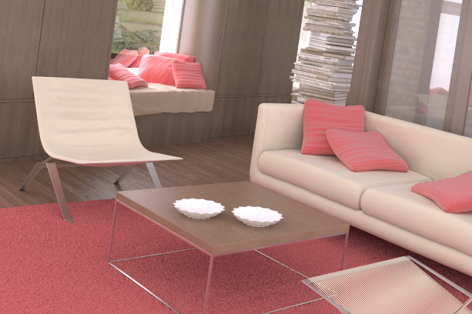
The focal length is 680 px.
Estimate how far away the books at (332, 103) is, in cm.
686.2
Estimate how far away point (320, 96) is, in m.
6.85
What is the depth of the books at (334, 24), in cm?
688.1
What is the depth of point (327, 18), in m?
6.88
